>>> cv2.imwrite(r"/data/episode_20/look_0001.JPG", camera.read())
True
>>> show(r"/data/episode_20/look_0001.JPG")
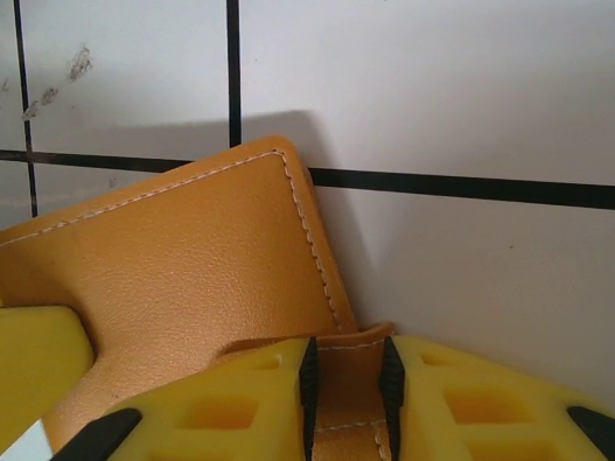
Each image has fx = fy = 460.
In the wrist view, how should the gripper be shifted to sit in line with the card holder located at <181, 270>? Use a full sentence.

The horizontal and vertical correction to target the card holder located at <181, 270> is 38 millimeters left and 12 millimeters up.

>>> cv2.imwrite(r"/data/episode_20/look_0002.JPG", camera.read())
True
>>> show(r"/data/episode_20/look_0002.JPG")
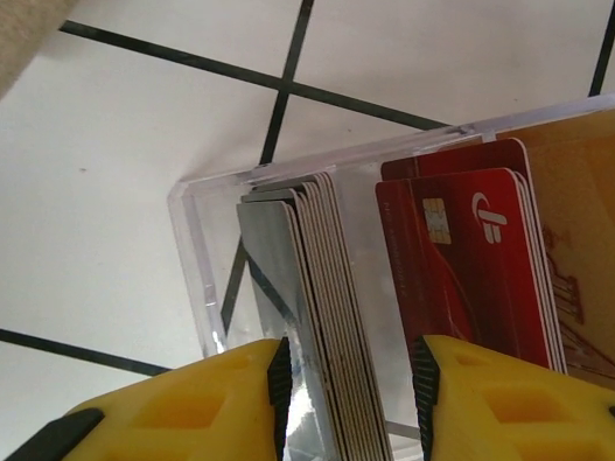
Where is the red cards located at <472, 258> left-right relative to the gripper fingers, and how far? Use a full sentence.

The left/right gap between the gripper fingers and the red cards located at <472, 258> measures 25 millimeters right.

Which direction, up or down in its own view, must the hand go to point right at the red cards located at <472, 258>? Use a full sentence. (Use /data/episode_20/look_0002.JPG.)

To line up on the red cards located at <472, 258>, the camera view shows the gripper should go up.

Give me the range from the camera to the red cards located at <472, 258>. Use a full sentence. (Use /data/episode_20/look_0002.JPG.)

The camera is separated from the red cards located at <472, 258> by 97 millimeters.

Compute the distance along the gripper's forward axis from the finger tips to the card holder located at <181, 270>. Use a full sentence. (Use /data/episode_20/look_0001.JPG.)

The approach-axis offset between the TCP and the card holder located at <181, 270> is 15 millimeters.

